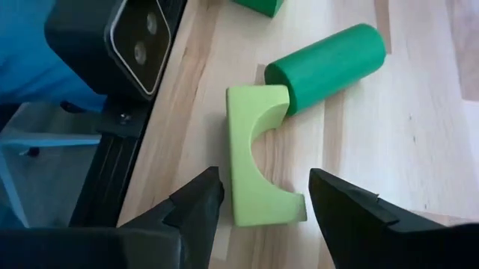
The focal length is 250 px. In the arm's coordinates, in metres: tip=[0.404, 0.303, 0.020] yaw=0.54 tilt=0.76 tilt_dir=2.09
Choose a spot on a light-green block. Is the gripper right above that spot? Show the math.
Light-green block: at (266, 205)
Going straight down, the gripper lands at: (266, 177)
Offset right in the picture: about -0.001 m
Offset up in the picture: about -0.013 m
Picture right, in the arm's axes = (cos(yaw), sin(yaw)) = (cos(0.54), sin(0.54)) = (0.858, 0.514)
Picture up, in the arm's axes = (-sin(yaw), cos(yaw)) = (-0.514, 0.858)
Move = offset right * picture right + offset up * picture up = -0.001 * (0.858, 0.514) + (-0.013) * (-0.514, 0.858) = (0.006, -0.012) m
New position = tip + move = (0.404, 0.303) + (0.006, -0.012) = (0.410, 0.291) m
Distance to move = sqrt(0.006^2 + (-0.012)^2) = 0.013 m
Lined up (within 0.02 m)? 0.013 < 0.02, so yes
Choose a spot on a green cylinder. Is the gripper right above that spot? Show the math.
Green cylinder: at (316, 71)
Going straight down, the gripper lands at: (266, 177)
Offset right in the picture: about 0.026 m
Offset up in the picture: about 0.051 m
Picture right, in the arm's axes = (cos(yaw), sin(yaw)) = (cos(0.54), sin(0.54)) = (0.858, 0.514)
Picture up, in the arm's axes = (-sin(yaw), cos(yaw)) = (-0.514, 0.858)
Move = offset right * picture right + offset up * picture up = 0.026 * (0.858, 0.514) + 0.051 * (-0.514, 0.858) = (-0.004, 0.057) m
New position = tip + move = (0.404, 0.303) + (-0.004, 0.057) = (0.400, 0.360) m
Distance to move = sqrt((-0.004)^2 + 0.057^2) = 0.057 m
Lined up (within 0.02 m)? 0.057 >= 0.02, so no
